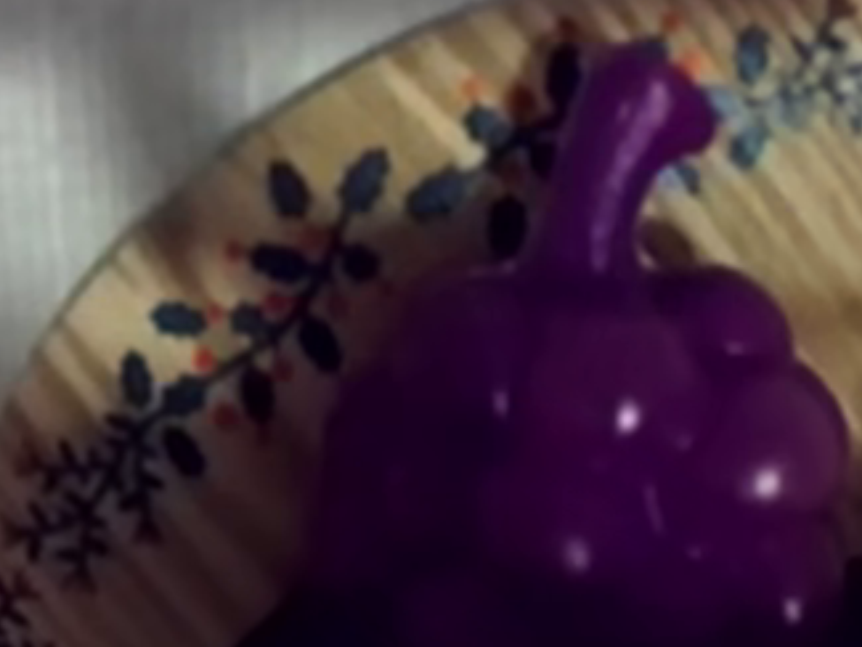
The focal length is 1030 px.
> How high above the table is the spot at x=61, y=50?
0 millimetres.
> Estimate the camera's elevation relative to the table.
150 millimetres.
